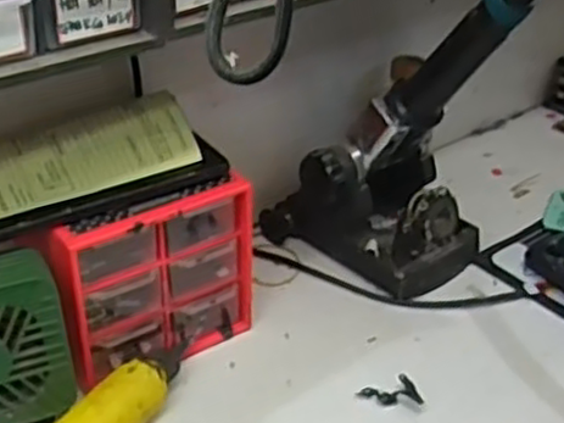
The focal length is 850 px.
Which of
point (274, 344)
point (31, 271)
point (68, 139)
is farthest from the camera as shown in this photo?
point (274, 344)

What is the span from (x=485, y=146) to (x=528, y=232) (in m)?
0.161

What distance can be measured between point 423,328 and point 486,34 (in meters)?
0.211

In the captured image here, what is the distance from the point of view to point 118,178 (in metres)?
0.514

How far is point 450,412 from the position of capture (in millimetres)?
530

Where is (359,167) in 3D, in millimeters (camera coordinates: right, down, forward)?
(58, -33, 629)

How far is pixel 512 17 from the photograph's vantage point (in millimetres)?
524

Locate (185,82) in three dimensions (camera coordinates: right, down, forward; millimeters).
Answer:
(-72, -96, 633)

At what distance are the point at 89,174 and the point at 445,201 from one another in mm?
275

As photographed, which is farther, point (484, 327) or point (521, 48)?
point (521, 48)

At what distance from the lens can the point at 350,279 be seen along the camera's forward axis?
65.2cm

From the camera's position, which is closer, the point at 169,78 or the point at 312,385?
the point at 312,385

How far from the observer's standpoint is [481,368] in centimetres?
56.9

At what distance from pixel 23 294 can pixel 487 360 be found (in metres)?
0.309

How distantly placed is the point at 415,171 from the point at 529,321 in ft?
0.494

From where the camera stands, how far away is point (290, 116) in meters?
0.696

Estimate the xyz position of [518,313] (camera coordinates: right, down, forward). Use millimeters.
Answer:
(174, 75, 615)

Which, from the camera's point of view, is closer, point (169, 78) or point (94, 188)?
point (94, 188)

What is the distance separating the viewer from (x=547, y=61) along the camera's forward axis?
92.9cm

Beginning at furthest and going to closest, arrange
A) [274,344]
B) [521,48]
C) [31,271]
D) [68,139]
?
[521,48], [274,344], [68,139], [31,271]

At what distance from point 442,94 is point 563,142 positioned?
1.077 ft

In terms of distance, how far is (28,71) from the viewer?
39.3cm

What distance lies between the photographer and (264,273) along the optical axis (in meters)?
0.658
